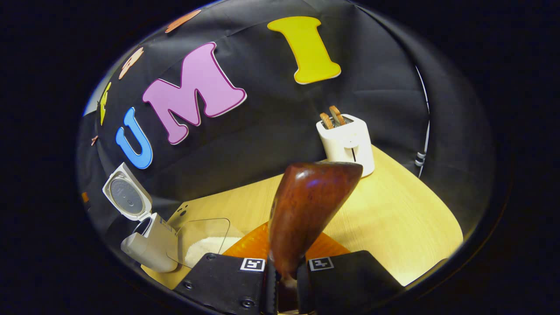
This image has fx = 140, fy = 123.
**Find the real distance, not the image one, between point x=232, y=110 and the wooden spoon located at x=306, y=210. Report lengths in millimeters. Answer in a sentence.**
A string stretched from point x=232, y=110 to the wooden spoon located at x=306, y=210 would measure 435 mm.

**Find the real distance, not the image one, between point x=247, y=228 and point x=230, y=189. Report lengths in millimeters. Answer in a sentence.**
A string stretched from point x=247, y=228 to point x=230, y=189 would measure 305 mm.

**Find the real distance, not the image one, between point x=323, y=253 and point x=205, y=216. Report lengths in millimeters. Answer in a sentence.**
A string stretched from point x=323, y=253 to point x=205, y=216 would measure 571 mm.

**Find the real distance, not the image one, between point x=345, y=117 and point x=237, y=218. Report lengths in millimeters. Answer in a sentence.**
A string stretched from point x=345, y=117 to point x=237, y=218 would measure 509 mm.

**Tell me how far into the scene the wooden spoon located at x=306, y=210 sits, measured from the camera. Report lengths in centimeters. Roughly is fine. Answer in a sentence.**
The wooden spoon located at x=306, y=210 lies at roughly 6 cm from the camera.

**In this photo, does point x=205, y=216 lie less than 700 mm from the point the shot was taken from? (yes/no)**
Yes.

